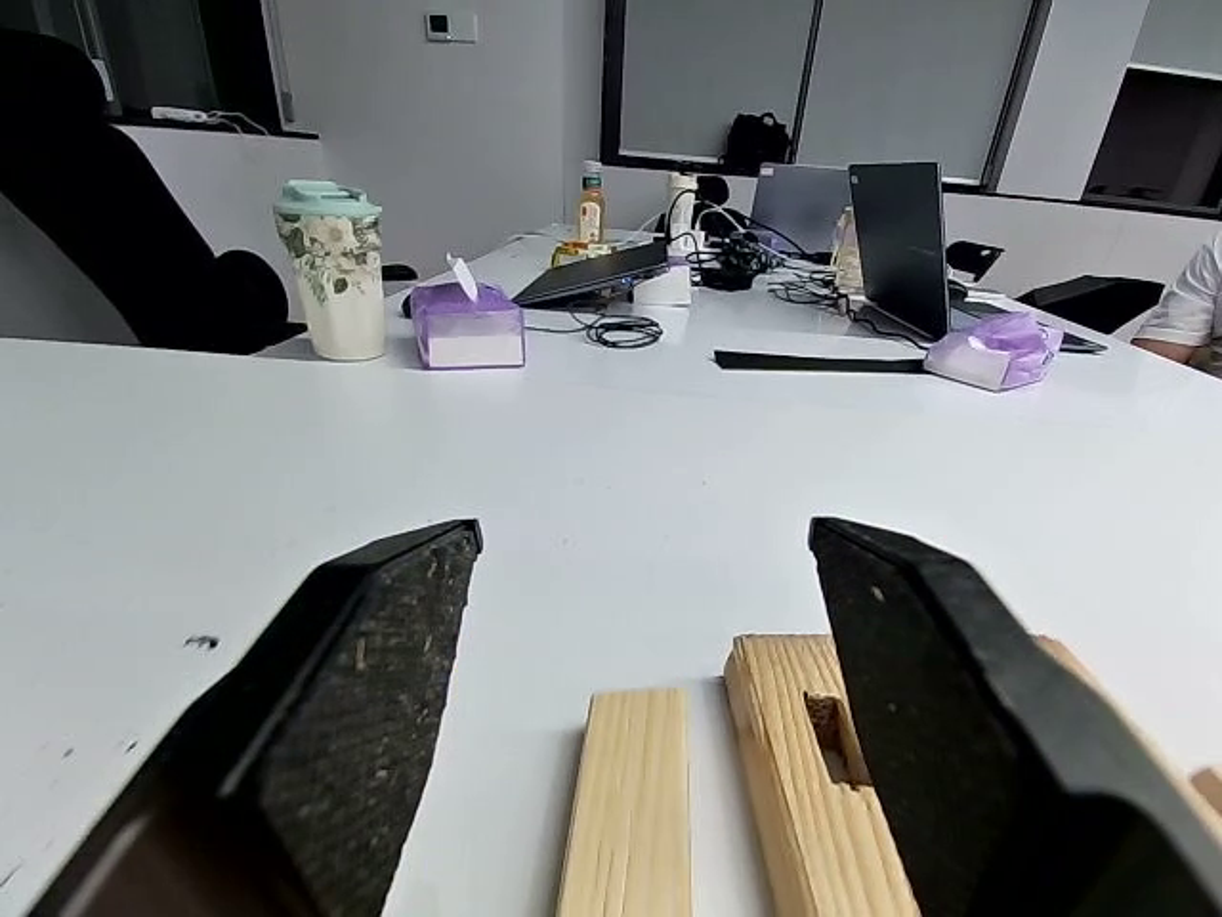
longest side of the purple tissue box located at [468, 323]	0.103 m
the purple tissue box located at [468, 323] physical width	0.072 m
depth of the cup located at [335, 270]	0.525 m
